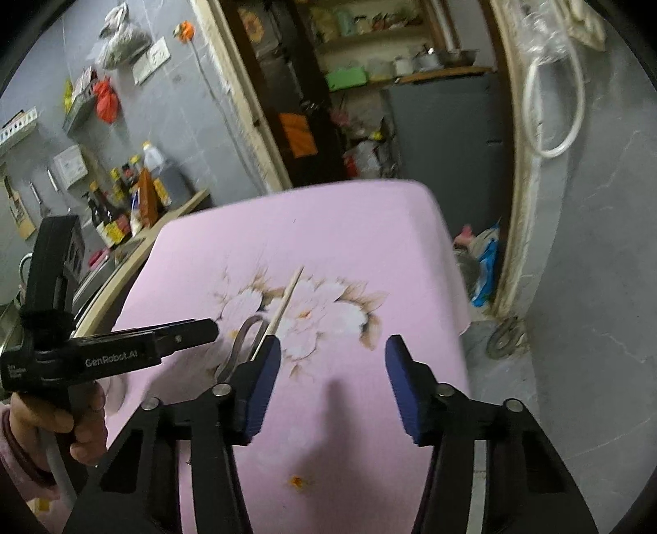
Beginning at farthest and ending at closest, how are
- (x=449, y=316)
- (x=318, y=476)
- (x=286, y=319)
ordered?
(x=286, y=319), (x=449, y=316), (x=318, y=476)

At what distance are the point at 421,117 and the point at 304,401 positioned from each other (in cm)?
94.7

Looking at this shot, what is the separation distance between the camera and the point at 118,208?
644 millimetres

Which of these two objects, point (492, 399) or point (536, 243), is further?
point (492, 399)

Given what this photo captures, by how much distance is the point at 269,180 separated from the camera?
0.678 metres

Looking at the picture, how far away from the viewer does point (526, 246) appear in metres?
0.605

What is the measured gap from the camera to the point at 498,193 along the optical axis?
34.52 inches

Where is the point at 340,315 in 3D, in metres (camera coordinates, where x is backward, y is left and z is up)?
(-0.209, -0.009, -0.032)

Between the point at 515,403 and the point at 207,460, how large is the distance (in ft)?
0.318

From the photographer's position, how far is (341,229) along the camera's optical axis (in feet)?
0.964

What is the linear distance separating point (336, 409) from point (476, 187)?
3.492 feet

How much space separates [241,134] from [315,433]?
0.694 metres

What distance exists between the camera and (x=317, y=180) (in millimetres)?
1436

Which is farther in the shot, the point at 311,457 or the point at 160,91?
the point at 160,91

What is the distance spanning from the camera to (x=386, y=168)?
58.31 inches

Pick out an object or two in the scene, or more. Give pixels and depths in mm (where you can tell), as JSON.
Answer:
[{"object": "white hose", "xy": [554, 111]}, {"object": "metal utensil", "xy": [240, 341], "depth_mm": 220}, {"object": "cloth-covered table", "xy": [370, 230], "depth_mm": 276}, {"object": "grey cabinet", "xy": [448, 123], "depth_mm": 730}, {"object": "chopstick", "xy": [283, 306], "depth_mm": 239}]

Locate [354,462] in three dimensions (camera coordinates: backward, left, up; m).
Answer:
(-0.118, -0.014, -0.108)

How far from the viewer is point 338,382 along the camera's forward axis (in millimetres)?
163
